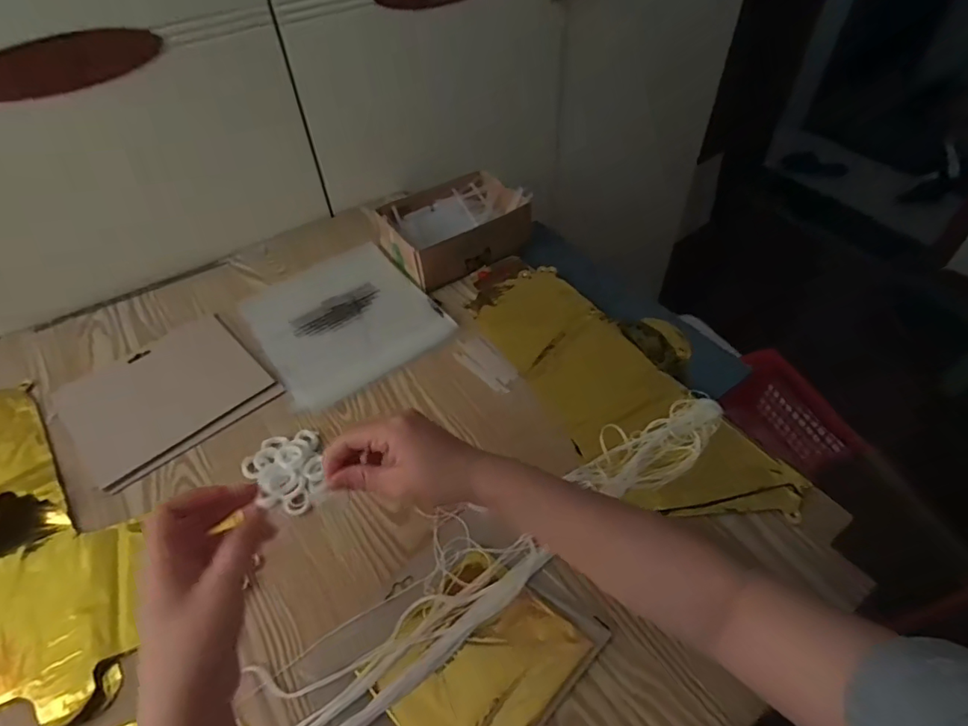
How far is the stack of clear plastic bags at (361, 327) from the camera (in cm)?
67.1
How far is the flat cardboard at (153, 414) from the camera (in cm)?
59.3
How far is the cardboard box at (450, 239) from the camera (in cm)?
72.8
